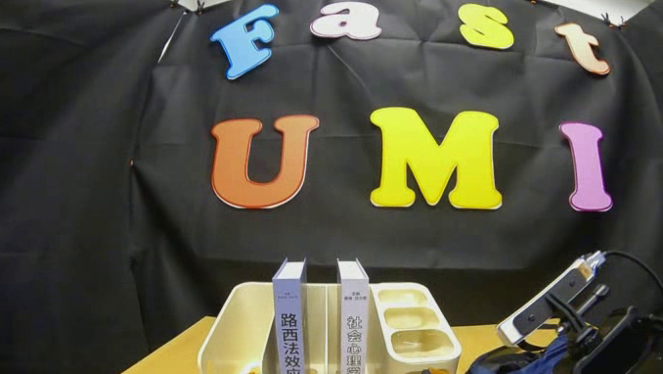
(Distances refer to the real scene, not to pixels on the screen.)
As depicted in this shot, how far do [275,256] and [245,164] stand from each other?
286 millimetres

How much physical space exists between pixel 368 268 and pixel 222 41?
965 mm

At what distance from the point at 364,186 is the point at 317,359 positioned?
47.4 centimetres

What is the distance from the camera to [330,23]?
0.89 meters

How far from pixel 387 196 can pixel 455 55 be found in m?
0.55

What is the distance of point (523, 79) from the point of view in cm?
77.1

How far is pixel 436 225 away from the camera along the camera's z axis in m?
0.73

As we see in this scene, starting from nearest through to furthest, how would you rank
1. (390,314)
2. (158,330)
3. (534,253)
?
(390,314)
(534,253)
(158,330)

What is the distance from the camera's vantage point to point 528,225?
0.67 metres

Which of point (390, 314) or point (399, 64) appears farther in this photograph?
point (399, 64)

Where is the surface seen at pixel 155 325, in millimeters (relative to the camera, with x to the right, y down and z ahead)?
(-552, 450, 751)

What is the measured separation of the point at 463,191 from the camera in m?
0.74

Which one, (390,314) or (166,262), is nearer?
(390,314)

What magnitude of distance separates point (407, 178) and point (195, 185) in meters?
0.57

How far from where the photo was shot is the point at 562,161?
67.4cm

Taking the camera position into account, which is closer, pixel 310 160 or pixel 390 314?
pixel 390 314

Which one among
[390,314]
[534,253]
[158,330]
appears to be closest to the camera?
[390,314]

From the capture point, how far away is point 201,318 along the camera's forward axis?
2.475 ft

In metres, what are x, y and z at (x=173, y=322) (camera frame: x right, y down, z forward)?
(-0.484, 0.433, 0.756)

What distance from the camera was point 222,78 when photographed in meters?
0.89

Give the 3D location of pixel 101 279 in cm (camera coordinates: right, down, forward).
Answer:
(-65.3, 25.0, 65.6)

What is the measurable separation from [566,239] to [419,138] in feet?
1.66

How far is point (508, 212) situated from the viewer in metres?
0.70
